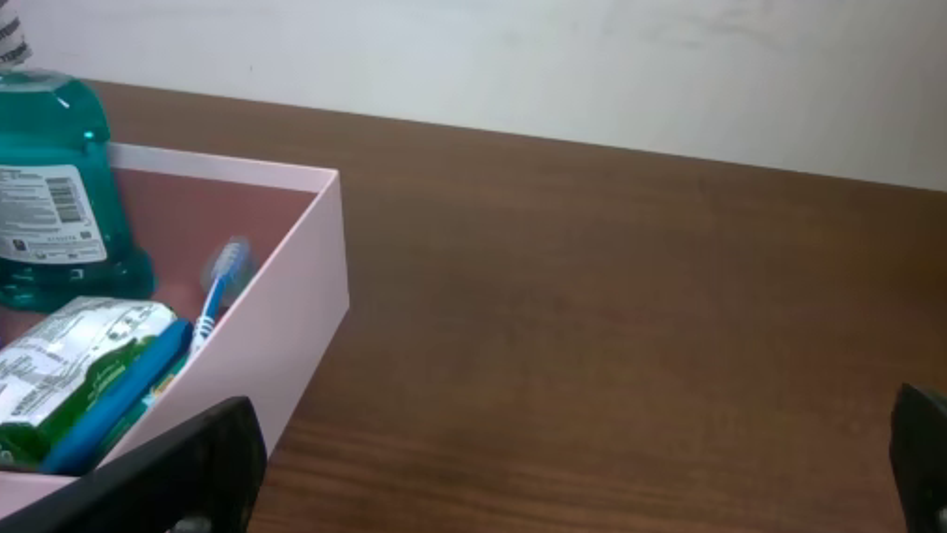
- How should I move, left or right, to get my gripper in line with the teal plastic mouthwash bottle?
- Left
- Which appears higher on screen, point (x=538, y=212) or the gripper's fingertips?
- Point (x=538, y=212)
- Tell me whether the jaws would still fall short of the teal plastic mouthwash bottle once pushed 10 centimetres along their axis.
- Yes
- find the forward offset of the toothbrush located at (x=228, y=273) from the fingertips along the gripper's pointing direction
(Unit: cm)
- Roughly 20 centimetres
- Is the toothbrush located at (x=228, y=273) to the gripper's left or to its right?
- Left
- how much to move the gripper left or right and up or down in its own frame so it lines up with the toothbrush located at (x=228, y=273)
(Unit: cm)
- 17 centimetres left, then 9 centimetres down
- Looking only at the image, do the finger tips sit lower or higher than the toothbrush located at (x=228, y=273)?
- Lower
